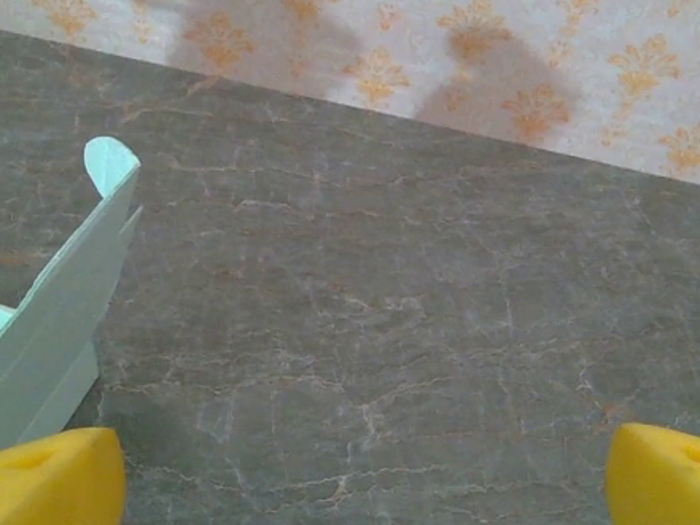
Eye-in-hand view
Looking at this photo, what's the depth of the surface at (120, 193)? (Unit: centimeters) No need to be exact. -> The depth is 22 cm.
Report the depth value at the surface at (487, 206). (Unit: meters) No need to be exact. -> It's roughly 0.50 m from the lens.
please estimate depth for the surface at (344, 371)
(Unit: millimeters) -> Around 380 mm.
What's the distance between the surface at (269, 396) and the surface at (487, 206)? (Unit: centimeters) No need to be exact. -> Just about 24 cm.
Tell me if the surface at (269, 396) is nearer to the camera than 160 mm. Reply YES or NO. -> NO
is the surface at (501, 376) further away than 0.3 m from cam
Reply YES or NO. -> YES
